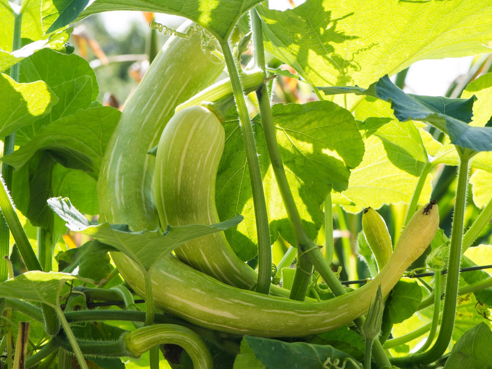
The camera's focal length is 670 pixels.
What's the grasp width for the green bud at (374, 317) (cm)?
1.8 centimetres
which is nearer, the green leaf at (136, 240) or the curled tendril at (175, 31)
the green leaf
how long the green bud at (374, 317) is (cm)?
6.1 centimetres
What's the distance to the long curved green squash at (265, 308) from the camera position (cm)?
75.0 centimetres
